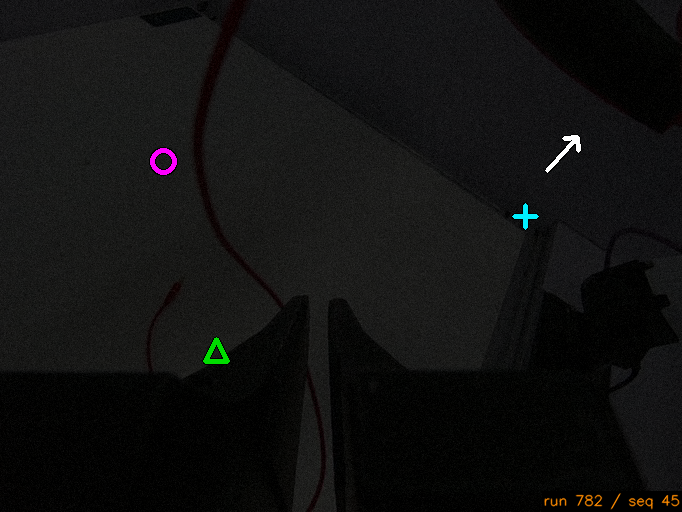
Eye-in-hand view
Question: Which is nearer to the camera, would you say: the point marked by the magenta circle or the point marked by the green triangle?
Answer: The point marked by the green triangle.

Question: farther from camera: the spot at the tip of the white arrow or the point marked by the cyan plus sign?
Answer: The point marked by the cyan plus sign.

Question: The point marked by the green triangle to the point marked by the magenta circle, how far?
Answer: 25 cm.

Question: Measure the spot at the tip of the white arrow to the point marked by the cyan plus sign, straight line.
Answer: 15 cm.

